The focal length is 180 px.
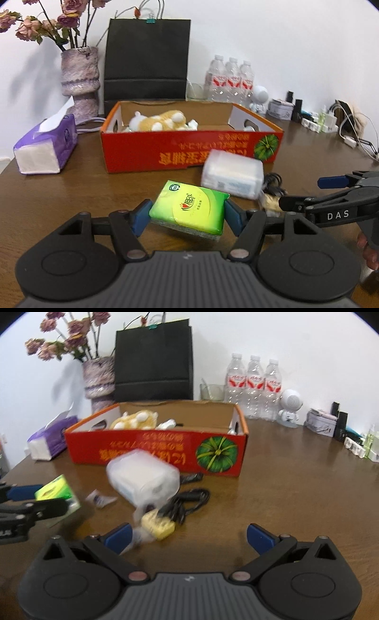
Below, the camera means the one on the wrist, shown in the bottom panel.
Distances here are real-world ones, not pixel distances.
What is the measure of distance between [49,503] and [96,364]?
0.55m

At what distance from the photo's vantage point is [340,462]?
1.064ft

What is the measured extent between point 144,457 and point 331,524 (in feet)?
0.90

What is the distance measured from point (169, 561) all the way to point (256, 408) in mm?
562

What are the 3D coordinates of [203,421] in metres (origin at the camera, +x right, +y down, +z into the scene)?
(0.034, -0.160, 0.436)

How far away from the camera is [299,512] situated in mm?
201

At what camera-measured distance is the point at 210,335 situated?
0.44 metres

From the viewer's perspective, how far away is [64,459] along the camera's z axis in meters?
0.33

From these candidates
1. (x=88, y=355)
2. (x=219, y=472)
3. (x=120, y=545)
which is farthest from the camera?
(x=88, y=355)

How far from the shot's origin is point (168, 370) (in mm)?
440

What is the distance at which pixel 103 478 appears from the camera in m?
0.26

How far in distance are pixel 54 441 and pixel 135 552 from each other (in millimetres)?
360

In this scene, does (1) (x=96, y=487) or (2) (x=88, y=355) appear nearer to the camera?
(1) (x=96, y=487)

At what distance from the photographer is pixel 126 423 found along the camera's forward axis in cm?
32.7

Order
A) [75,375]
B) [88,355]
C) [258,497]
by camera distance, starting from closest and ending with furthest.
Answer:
[258,497] < [88,355] < [75,375]

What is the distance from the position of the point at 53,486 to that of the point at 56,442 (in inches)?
10.25

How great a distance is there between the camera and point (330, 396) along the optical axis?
46.4 centimetres

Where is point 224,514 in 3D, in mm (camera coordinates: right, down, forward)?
(40, 37, 204)

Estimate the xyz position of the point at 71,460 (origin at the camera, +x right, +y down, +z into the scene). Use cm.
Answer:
(-25.9, -4.8, 32.0)

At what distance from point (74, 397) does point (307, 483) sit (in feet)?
3.01

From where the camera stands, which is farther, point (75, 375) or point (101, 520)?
point (75, 375)

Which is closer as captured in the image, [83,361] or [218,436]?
[218,436]

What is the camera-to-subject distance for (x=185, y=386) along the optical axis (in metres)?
0.46
